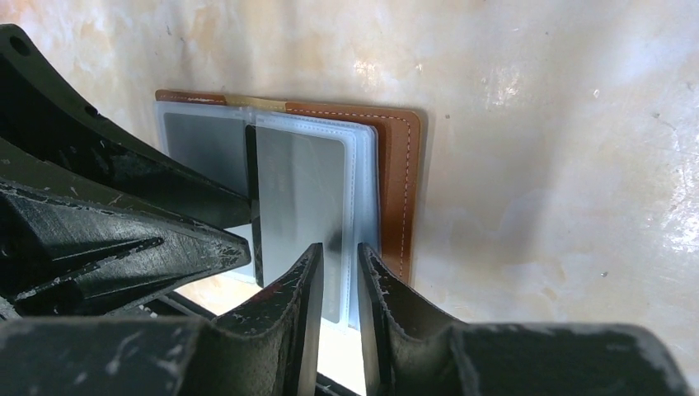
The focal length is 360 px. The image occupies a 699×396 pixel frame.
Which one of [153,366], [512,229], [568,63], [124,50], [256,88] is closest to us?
[153,366]

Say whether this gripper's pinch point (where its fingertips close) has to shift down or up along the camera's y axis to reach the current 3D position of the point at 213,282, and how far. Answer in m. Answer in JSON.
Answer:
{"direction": "down", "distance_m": 0.033}

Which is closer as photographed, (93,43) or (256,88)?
(256,88)

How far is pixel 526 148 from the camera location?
0.112 m

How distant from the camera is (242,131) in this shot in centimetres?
16.4

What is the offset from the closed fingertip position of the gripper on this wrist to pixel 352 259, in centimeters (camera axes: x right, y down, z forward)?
(0.5, 0.5, 0.3)

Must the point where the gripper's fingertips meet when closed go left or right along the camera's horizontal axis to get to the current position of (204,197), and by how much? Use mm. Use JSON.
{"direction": "left", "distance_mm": 65}

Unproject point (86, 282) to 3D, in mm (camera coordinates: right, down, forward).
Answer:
(-104, 32, 139)

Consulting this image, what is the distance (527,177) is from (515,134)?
15 millimetres

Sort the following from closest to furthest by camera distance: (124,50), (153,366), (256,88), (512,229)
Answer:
(153,366) < (512,229) < (256,88) < (124,50)

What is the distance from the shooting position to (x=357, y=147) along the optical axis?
0.134 metres

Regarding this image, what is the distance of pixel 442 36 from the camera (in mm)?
115

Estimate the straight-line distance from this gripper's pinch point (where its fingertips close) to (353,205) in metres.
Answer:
0.020

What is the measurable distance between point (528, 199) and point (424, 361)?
0.095 metres

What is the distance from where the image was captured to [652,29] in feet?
0.291

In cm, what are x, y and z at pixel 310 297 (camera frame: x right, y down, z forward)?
(-1.0, 2.4, 8.9)

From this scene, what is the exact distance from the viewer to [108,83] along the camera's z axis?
0.761 feet

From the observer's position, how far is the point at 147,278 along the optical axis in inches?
5.73

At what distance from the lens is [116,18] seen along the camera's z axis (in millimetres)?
206

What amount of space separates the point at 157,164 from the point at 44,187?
0.158 feet

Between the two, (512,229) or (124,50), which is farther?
(124,50)

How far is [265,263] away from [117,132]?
90 mm

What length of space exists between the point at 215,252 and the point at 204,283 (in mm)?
108

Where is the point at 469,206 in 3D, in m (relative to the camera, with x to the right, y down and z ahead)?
(0.043, 0.002, 0.127)

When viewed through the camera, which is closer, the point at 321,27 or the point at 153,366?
the point at 153,366

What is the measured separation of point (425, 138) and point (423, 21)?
3.8 centimetres

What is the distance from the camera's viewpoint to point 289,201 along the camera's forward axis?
0.529ft
